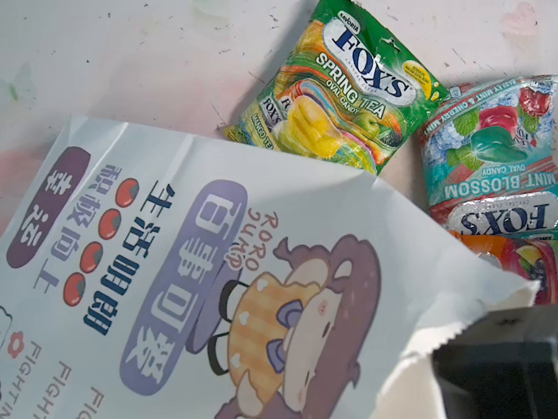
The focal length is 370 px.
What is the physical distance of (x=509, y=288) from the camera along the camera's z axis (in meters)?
0.090

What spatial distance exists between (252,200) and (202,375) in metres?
0.063

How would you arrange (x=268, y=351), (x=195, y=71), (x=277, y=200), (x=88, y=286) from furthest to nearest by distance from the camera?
(x=195, y=71) > (x=88, y=286) > (x=277, y=200) > (x=268, y=351)

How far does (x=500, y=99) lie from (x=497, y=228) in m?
0.102

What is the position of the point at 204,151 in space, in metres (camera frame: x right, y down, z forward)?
(-0.032, -0.021, 0.173)

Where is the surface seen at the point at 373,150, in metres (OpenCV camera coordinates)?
(0.078, -0.041, 0.307)

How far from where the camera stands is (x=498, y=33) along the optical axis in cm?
38.3

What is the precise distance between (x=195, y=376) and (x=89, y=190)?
11.2 centimetres

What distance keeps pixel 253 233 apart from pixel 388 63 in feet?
0.808

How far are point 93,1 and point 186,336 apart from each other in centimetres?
35.5

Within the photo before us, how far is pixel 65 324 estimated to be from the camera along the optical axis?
0.526 ft

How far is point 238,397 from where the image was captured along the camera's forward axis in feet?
0.363

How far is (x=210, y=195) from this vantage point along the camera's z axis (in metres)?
0.159

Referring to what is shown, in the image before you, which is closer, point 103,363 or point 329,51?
point 103,363

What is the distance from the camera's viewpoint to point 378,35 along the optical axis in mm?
335

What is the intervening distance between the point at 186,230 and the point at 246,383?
0.067 metres

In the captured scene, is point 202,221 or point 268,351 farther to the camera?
point 202,221

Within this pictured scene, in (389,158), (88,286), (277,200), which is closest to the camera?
(277,200)

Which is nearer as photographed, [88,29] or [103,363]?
[103,363]

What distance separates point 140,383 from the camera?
13.0 centimetres

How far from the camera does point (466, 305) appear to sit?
88 mm

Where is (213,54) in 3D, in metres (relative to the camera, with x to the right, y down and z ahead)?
(-0.058, -0.126, 0.373)

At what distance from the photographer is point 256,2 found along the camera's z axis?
0.386 metres
